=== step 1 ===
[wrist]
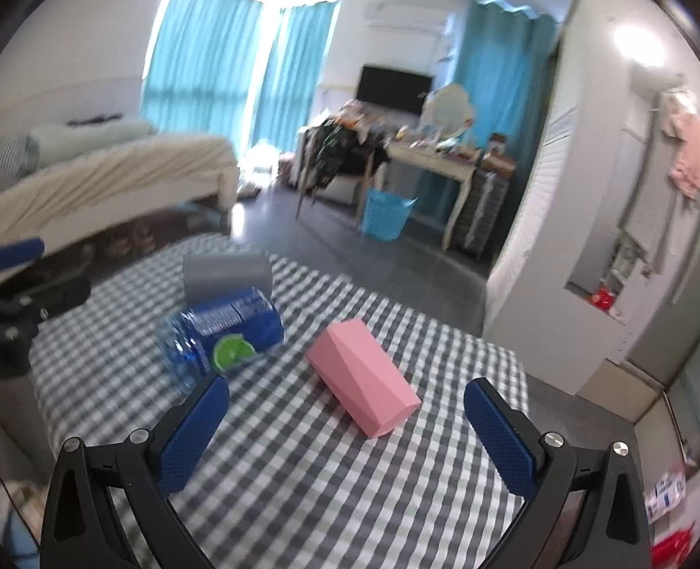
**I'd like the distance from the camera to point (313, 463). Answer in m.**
0.190 m.

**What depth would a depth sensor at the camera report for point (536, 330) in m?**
0.995 m.

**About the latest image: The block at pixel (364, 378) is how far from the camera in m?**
0.219 m.

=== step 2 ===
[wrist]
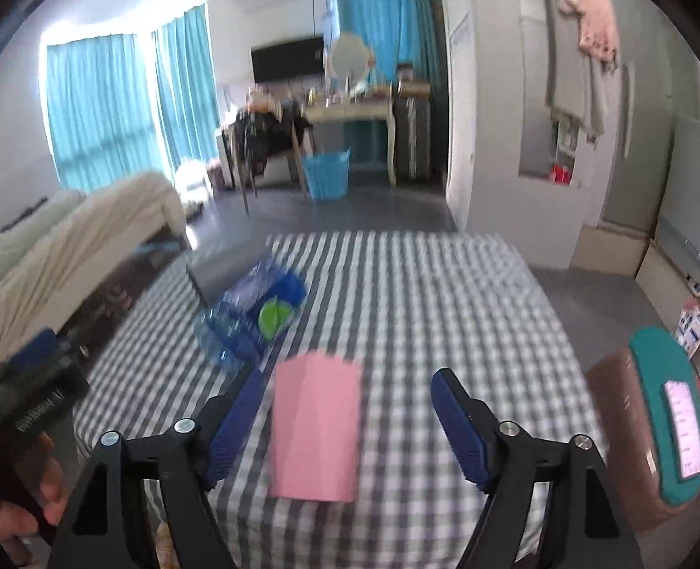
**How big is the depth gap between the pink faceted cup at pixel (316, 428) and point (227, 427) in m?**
0.077 m.

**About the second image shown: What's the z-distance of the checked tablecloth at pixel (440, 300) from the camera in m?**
0.311 m.

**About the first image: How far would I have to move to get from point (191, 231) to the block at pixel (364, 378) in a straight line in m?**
1.735 m.

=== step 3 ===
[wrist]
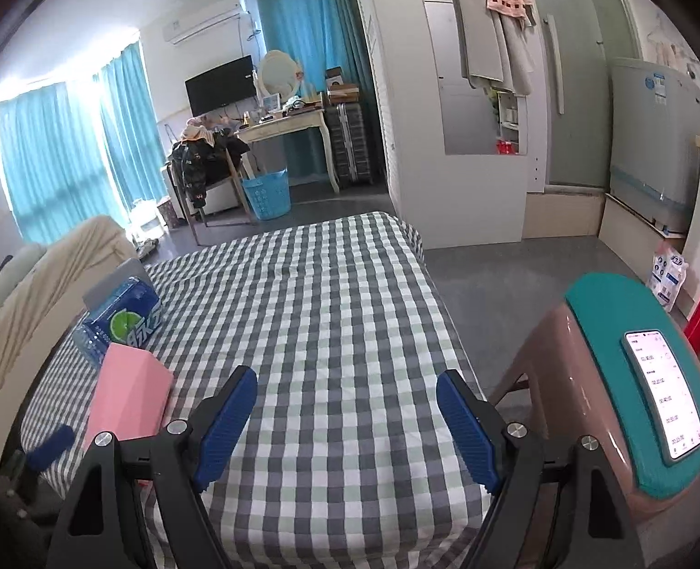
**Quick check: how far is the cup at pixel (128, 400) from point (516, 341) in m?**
0.957 m.

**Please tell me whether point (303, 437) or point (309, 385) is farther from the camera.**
Point (309, 385).

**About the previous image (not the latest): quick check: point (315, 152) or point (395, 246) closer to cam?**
Point (395, 246).

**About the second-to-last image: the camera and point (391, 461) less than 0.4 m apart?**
Yep.

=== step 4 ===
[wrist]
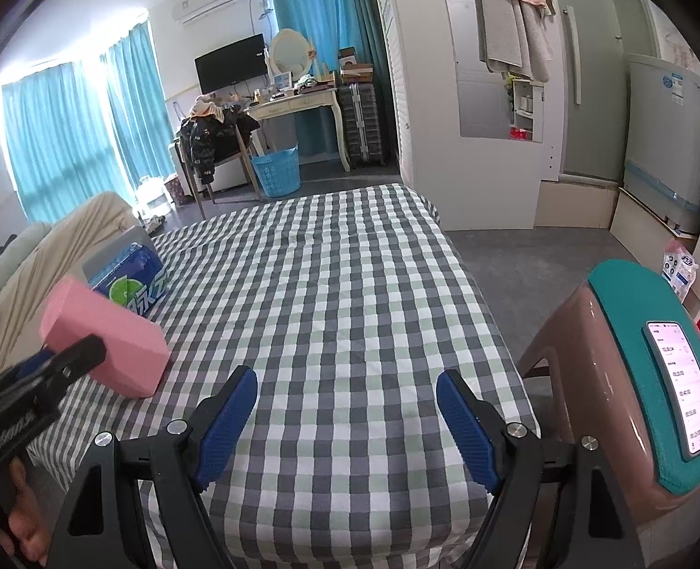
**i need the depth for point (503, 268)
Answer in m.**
0.996 m.

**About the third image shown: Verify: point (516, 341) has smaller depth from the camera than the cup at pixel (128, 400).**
Nope.

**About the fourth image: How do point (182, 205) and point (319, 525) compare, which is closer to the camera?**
Point (319, 525).

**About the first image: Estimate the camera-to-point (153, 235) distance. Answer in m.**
1.419 m.

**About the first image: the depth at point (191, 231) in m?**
1.566 m.

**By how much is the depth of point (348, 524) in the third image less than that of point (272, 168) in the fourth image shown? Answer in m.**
1.702 m.

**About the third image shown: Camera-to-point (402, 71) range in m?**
0.822 m.

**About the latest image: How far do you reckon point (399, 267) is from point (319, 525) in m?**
0.199 m.

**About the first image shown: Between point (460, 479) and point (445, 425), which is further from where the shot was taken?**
Point (445, 425).

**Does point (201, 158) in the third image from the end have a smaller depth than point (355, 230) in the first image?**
Nope.

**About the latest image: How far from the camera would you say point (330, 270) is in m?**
0.250 m.

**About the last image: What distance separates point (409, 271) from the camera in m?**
0.233 m.

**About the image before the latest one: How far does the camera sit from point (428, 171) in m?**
1.057 m.

